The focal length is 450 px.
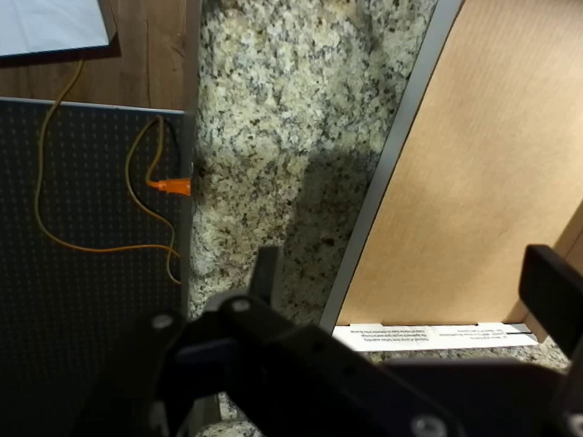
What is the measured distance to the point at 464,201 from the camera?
46.4 cm

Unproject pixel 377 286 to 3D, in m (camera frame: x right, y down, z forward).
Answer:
(0.098, 0.077, 0.501)

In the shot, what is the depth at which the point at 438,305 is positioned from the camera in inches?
21.62

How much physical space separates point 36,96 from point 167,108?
0.300 meters

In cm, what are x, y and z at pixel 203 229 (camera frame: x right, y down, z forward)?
(-7.7, 1.0, 40.2)

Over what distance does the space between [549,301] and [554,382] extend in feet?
0.193

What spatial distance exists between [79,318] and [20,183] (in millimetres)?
503

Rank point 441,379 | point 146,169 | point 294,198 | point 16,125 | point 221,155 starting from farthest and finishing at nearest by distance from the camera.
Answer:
point 146,169, point 16,125, point 294,198, point 221,155, point 441,379

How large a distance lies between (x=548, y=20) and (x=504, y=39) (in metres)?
0.043

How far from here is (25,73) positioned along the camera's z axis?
1089 millimetres

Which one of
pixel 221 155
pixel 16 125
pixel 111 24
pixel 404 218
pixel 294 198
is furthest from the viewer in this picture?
pixel 16 125

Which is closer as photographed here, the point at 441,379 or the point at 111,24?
the point at 441,379

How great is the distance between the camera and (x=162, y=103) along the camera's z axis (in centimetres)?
119.0

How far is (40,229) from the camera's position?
131.2 cm

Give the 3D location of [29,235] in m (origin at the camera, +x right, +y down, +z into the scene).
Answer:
(-0.740, 0.048, 1.318)

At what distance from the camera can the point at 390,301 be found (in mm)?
523

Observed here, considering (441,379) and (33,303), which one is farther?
(33,303)

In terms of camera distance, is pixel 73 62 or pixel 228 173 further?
pixel 73 62

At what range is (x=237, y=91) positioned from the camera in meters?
0.343

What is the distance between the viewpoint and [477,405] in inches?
3.24

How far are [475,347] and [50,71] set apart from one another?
1098mm

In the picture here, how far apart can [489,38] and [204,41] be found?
23.5 cm

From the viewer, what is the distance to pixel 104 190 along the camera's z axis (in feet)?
4.244
